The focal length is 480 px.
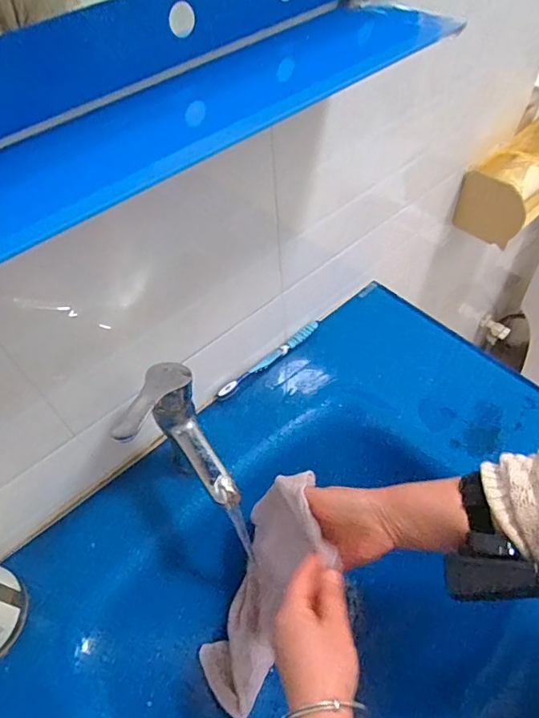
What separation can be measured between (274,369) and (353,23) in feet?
1.334

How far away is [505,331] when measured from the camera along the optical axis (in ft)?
4.490

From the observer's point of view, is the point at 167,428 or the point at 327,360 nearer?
the point at 167,428

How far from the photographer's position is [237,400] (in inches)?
25.45

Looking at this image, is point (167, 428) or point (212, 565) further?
point (212, 565)

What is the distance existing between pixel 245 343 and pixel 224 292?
11.9 centimetres

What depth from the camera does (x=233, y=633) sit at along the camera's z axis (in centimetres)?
57.5

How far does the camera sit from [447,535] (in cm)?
41.3

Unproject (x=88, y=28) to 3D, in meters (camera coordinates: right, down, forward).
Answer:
(-0.114, -0.209, 0.302)

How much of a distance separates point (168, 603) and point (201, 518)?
0.099 m

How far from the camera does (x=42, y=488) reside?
1.797ft

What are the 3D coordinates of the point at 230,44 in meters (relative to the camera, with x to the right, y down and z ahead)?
(-0.029, -0.237, 0.361)

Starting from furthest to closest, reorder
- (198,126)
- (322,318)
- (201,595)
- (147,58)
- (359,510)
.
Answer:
(322,318)
(201,595)
(359,510)
(198,126)
(147,58)

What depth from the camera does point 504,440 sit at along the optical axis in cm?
59.9

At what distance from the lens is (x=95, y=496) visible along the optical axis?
0.577 metres

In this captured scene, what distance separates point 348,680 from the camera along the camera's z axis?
35.2 centimetres

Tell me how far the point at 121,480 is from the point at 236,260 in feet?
0.989

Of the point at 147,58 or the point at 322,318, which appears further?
the point at 322,318

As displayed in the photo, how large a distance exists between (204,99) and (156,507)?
441 mm

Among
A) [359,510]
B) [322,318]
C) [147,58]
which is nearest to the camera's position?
[147,58]

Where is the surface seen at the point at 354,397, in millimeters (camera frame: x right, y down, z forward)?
(118, 53, 661)

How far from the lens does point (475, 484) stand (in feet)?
1.352

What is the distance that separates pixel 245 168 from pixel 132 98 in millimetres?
135
